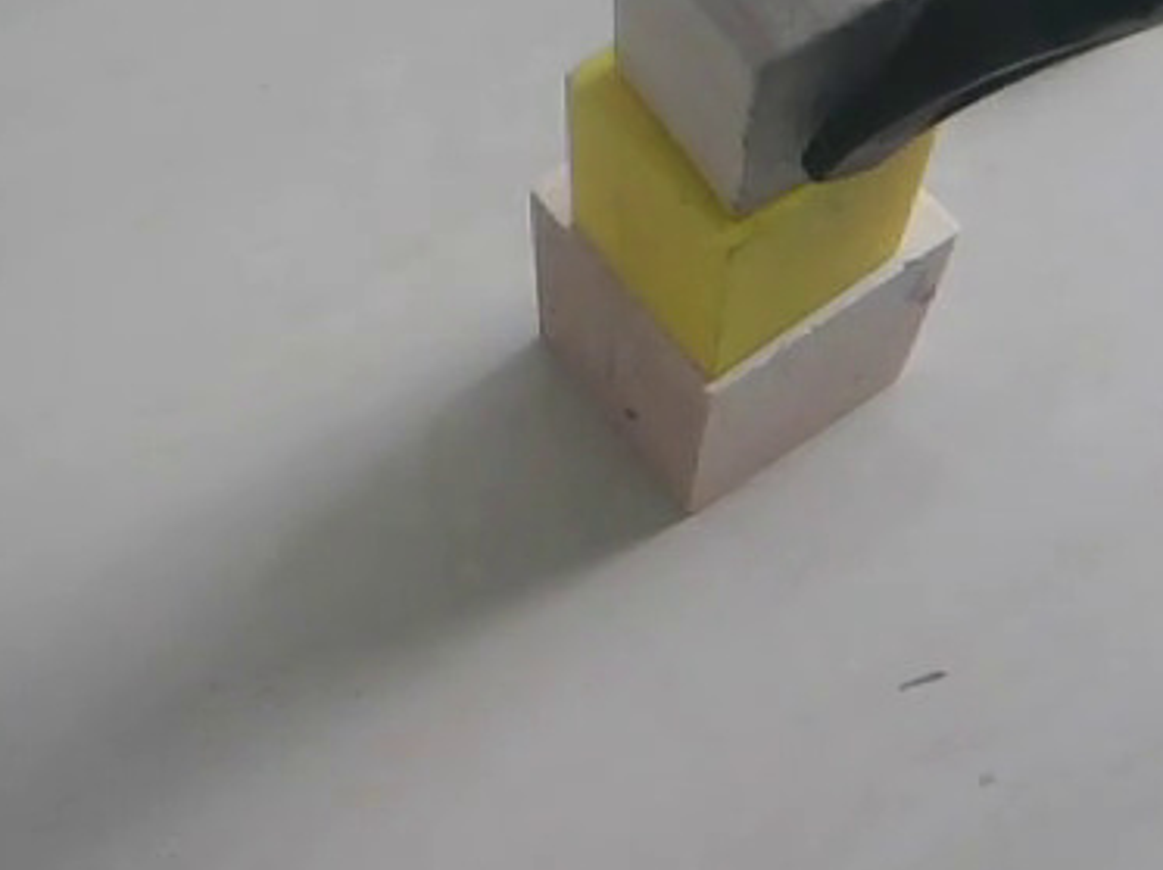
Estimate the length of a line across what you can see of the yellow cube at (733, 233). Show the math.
True span ~ 7.6 cm
Edges: (576, 191), (871, 271)
Apparent span = sqrt((871 - 576)**2 + (271 - 191)**2) = 306 px
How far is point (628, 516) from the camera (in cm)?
45.8
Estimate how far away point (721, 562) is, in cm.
45.2
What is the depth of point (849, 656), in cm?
44.0
